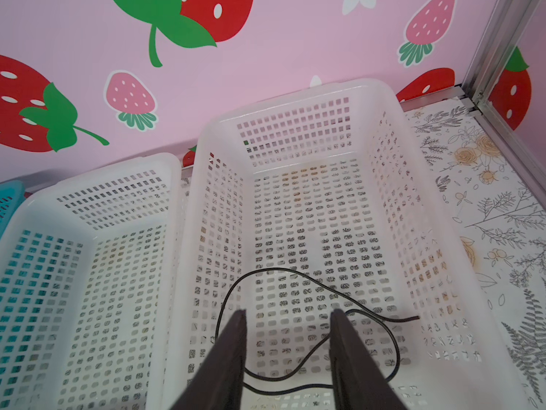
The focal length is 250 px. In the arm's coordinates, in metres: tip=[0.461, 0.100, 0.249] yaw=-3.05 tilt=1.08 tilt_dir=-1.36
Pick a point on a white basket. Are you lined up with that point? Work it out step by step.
White basket: pixel (55, 340)
Going straight down, the gripper lands at: (331, 349)
Gap right in the image: about -0.379 m
Gap up in the image: about 0.017 m
Image right, in the arm's axes = (cos(yaw), sin(yaw)) = (cos(-3.05), sin(-3.05)) = (-0.996, -0.091)
Image up, in the arm's axes = (-sin(yaw), cos(yaw)) = (0.091, -0.996)
Move = gap right * image right + gap up * image up = -0.379 * (-0.996, -0.091) + 0.017 * (0.091, -0.996) = (0.379, 0.018) m
Goal = tip + move = (0.461, 0.100) + (0.379, 0.018) = (0.840, 0.118) m
Distance to move = sqrt(0.379^2 + 0.018^2) = 0.379 m
Lined up (within 0.02 m)? 0.379 >= 0.02, so no
